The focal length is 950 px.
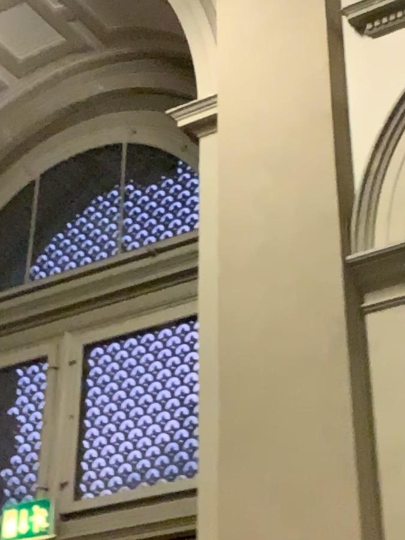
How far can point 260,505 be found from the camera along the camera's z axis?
10.5 ft

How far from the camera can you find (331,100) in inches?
153

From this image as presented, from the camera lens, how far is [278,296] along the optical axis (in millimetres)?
3523

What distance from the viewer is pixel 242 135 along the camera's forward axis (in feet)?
13.1

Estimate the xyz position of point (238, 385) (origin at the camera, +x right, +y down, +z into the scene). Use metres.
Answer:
(0.13, 0.42, 3.48)

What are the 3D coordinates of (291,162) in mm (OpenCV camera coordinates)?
(352, -425, 3765)

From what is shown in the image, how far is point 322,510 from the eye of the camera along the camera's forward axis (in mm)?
3074

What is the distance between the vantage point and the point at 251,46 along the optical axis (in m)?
4.17

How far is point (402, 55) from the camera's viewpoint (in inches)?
152

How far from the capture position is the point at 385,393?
319 cm

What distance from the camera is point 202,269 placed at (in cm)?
381
